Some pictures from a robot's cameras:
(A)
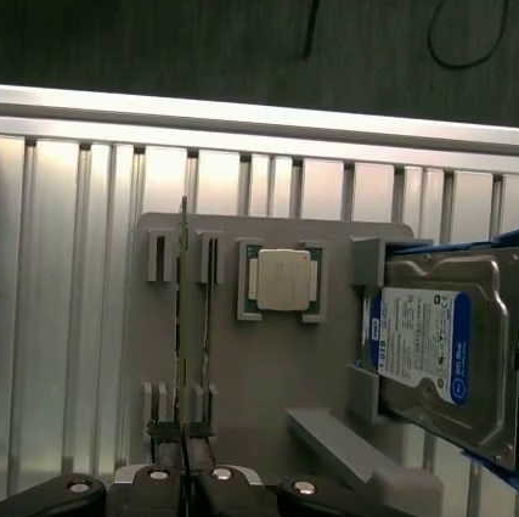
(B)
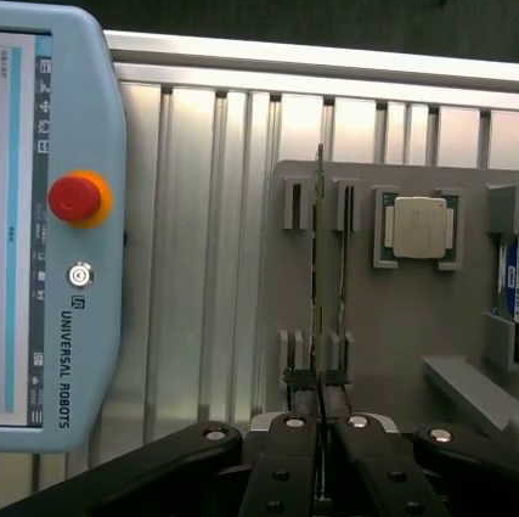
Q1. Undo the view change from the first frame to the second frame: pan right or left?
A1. right

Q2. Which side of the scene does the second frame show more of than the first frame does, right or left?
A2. left

